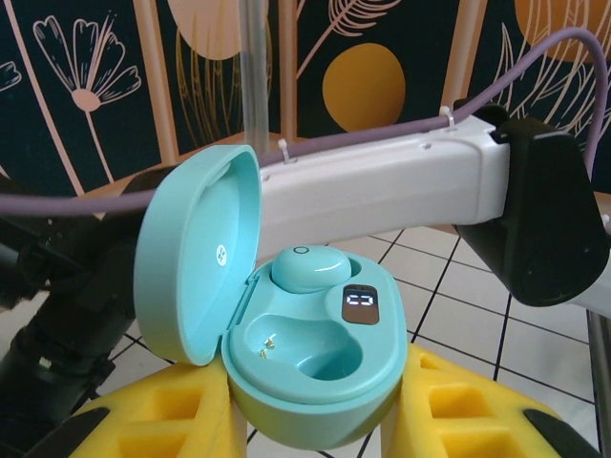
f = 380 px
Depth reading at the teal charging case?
2.7 inches.

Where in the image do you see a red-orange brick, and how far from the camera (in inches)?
No red-orange brick in view, so I can't say.

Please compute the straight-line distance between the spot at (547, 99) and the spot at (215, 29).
24.1 inches.

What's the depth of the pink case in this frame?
I can't spot any pink case.

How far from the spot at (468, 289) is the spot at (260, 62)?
24.6 inches.

